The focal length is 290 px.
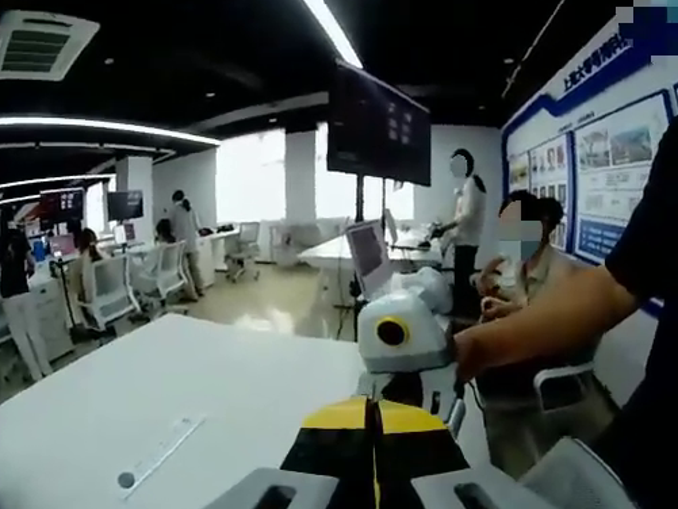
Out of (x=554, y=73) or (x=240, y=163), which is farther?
(x=240, y=163)

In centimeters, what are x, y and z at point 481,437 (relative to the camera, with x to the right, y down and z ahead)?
(26.0, 34.9, 41.2)

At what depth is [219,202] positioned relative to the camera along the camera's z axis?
5657 mm

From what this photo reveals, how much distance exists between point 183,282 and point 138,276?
55.3 centimetres

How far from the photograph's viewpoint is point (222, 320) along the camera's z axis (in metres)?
3.000

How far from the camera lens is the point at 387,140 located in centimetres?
91.4

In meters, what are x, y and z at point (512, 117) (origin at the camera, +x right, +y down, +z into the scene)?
(2.471, -2.069, 3.295)

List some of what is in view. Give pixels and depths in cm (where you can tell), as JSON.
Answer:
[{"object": "white table", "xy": [98, 413]}, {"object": "thin white strip", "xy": [157, 454]}, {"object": "stand", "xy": [360, 194], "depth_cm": 106.0}]

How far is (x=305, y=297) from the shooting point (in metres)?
3.770

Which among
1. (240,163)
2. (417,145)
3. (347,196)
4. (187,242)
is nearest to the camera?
(417,145)

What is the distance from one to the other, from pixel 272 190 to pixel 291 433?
5263 millimetres

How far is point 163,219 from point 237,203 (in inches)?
120.99

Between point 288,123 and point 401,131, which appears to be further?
point 288,123

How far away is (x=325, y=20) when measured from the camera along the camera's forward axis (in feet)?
5.246

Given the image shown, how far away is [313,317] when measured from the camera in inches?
122.13

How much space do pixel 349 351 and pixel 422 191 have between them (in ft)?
13.718

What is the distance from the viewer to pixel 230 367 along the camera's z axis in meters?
0.712

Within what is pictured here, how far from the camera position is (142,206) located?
10.134 feet
